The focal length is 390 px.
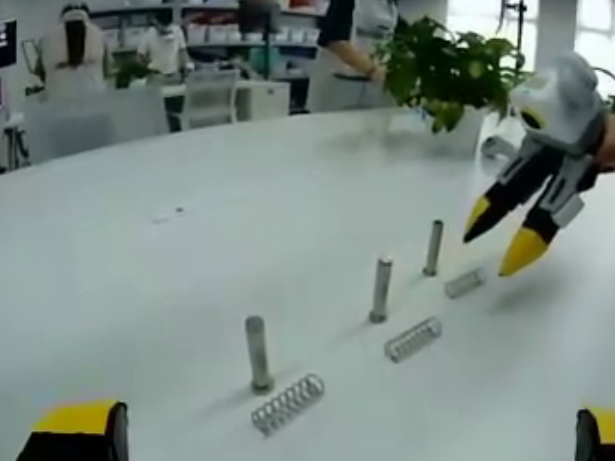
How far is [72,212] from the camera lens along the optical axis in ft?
1.77

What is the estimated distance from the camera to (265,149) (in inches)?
34.20

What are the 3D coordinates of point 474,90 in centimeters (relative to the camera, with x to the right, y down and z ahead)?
(37.6, -32.5, 79.1)

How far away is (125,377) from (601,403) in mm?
348

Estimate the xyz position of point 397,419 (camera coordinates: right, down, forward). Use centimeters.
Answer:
(5.3, 12.0, 21.9)

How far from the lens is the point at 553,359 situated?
25.0 centimetres

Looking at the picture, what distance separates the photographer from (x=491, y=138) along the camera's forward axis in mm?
884

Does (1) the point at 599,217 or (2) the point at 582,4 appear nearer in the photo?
(1) the point at 599,217

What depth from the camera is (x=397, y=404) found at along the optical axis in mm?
230

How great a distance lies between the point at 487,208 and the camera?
1.114 feet

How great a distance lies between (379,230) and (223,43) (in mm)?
4735

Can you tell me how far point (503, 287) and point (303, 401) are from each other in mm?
238

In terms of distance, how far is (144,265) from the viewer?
0.40 m

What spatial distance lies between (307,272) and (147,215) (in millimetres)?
277

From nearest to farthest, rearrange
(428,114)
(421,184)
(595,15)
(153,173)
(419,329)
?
(419,329) < (421,184) < (153,173) < (428,114) < (595,15)

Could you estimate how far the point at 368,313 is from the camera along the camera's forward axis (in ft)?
1.07

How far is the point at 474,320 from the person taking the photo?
306mm

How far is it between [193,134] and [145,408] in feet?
3.13

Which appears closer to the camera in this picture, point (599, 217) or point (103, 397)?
point (103, 397)

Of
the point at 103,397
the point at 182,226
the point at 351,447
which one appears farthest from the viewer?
the point at 182,226

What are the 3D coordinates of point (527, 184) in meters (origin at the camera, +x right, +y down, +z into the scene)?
(0.206, -0.044, 0.322)

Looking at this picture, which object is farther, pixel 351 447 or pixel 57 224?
pixel 57 224

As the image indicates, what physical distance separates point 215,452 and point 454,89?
0.85 metres
